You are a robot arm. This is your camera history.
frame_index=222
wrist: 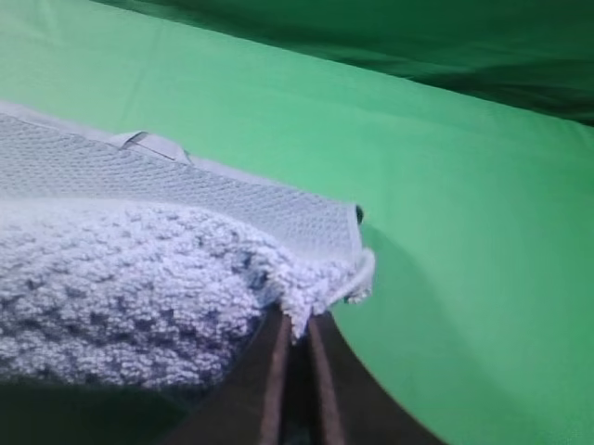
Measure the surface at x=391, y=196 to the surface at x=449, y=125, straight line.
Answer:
10.2 centimetres
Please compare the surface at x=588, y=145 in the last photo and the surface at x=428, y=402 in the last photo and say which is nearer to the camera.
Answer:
the surface at x=428, y=402 in the last photo
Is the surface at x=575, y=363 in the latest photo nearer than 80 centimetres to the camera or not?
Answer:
yes
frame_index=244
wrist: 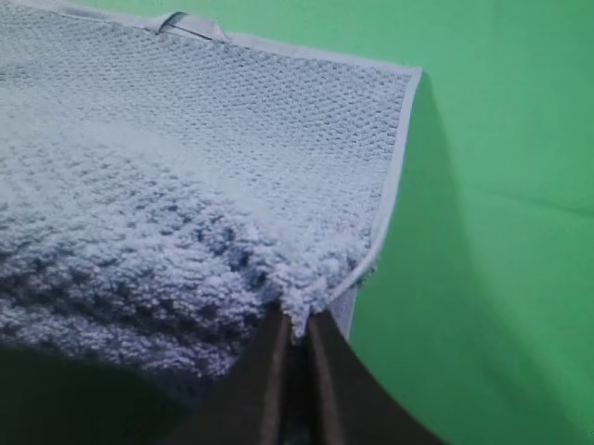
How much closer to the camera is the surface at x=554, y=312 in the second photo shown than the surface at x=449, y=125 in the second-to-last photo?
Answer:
14.6 centimetres
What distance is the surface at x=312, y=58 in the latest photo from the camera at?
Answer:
38.0 centimetres
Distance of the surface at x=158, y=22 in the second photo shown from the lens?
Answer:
39.8 centimetres
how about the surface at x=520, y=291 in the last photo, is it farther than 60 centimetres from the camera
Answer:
no
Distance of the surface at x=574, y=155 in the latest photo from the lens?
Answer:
34.7 centimetres
